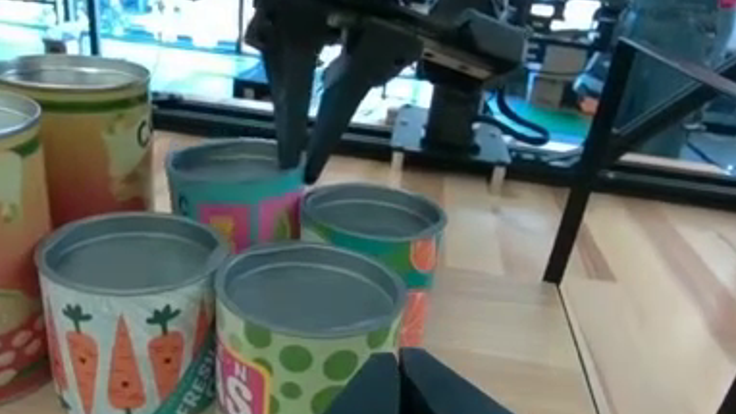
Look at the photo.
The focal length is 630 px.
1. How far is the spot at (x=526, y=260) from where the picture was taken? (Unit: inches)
19.7 inches.
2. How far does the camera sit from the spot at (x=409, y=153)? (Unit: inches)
26.4 inches.
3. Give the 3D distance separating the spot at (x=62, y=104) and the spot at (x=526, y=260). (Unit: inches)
14.2 inches.
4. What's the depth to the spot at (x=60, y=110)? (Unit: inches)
10.1 inches.
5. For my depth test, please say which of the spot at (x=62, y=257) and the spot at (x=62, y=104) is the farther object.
The spot at (x=62, y=104).
